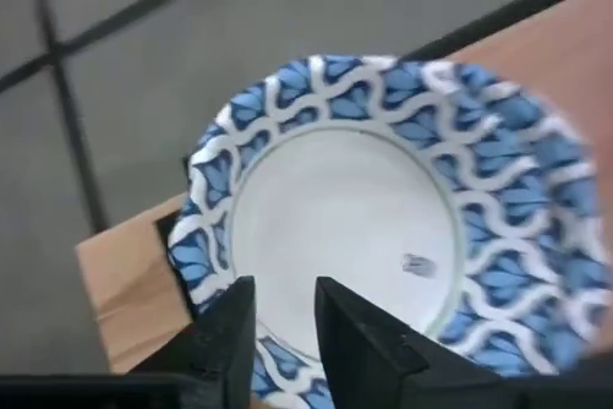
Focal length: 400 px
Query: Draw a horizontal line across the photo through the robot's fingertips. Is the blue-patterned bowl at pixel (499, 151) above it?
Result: yes
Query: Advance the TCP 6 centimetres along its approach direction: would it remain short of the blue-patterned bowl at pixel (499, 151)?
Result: yes
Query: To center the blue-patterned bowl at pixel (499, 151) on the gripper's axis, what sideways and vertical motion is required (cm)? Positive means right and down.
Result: (+11.9, -2.2)
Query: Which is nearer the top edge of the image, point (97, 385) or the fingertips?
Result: the fingertips
